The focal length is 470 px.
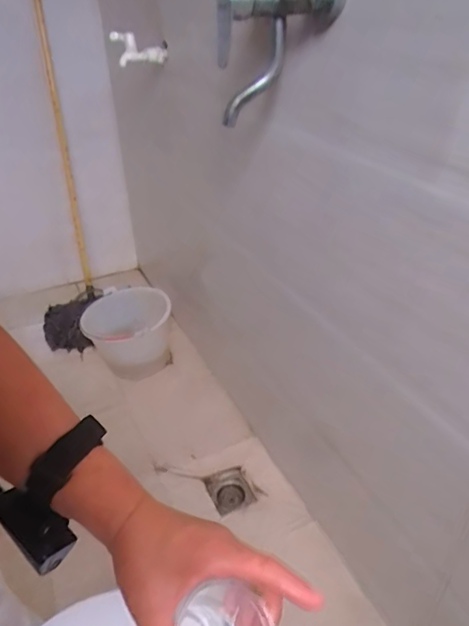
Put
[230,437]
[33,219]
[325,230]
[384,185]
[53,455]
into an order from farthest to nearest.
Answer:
[33,219]
[230,437]
[325,230]
[384,185]
[53,455]

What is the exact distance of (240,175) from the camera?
39.74 inches

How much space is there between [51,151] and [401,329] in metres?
1.510

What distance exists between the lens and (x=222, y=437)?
138.7 cm

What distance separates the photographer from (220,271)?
1521 mm

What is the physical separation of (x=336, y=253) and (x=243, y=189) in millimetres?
302

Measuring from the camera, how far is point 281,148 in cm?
84.0

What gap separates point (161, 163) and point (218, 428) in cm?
93.7

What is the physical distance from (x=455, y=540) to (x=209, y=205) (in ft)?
2.835

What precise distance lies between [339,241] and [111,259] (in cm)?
152.4

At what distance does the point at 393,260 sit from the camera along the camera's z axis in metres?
0.684

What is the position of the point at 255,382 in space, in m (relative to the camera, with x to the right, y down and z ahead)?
(0.066, 0.211, 1.443)

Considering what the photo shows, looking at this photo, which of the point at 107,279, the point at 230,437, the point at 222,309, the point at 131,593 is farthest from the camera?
the point at 107,279

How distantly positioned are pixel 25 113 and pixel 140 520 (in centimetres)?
171.2

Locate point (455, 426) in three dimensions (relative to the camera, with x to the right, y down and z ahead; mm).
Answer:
(300, 154, 639)

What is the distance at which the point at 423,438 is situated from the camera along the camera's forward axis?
2.334 ft

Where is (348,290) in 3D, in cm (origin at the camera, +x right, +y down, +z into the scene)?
(19.4, -3.9, 79.9)

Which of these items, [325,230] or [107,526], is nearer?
[107,526]

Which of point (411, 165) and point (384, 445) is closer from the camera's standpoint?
point (411, 165)

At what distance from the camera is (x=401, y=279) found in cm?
67.7

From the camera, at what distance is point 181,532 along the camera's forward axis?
333 mm

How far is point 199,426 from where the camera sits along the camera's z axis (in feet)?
4.710

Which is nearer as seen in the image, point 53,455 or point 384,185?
point 53,455
